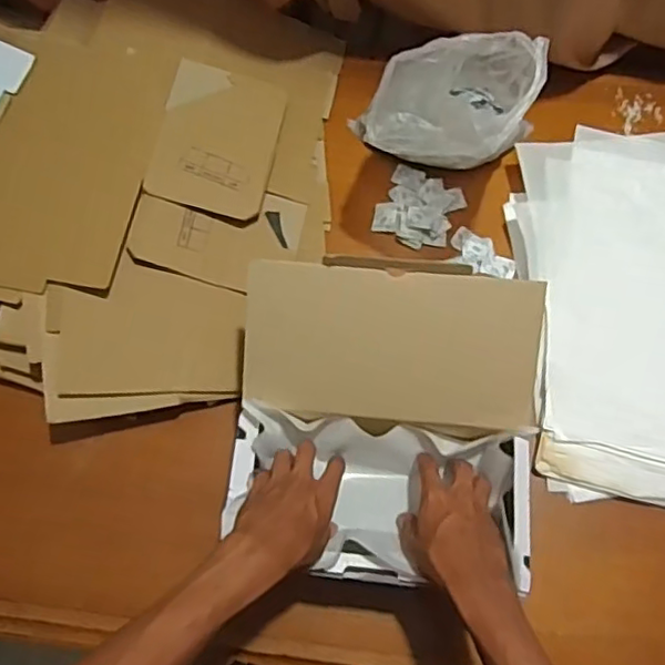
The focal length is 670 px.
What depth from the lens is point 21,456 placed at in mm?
728

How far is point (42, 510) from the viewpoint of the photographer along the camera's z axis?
0.723 m

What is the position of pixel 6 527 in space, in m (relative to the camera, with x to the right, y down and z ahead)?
(-0.348, 0.207, 0.710)

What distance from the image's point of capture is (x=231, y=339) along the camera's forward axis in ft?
2.379

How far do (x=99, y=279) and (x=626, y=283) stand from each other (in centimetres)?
60.0

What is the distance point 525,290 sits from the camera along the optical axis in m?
0.622

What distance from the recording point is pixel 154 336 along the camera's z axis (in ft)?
2.377

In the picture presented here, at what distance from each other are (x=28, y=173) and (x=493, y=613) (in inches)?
25.77

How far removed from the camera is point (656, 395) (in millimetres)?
738

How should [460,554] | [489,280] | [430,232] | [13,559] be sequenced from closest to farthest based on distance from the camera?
[460,554] < [489,280] < [13,559] < [430,232]

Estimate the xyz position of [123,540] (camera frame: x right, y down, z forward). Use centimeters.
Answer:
(-23.2, 23.1, 73.8)

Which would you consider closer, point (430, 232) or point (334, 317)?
point (334, 317)

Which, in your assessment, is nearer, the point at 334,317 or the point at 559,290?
the point at 334,317

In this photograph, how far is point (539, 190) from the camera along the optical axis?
2.594ft

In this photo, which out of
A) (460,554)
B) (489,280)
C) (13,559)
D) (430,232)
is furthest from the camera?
(430,232)

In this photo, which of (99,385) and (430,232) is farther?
(430,232)

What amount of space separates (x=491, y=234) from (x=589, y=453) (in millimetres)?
286

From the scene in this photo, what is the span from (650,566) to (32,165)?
0.794 m

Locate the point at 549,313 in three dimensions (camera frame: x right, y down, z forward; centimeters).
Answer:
(24.8, -2.2, 76.0)

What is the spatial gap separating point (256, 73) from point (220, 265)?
260 mm

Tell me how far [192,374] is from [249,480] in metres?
0.155

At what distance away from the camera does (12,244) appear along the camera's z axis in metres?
0.724

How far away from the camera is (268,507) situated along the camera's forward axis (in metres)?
0.548
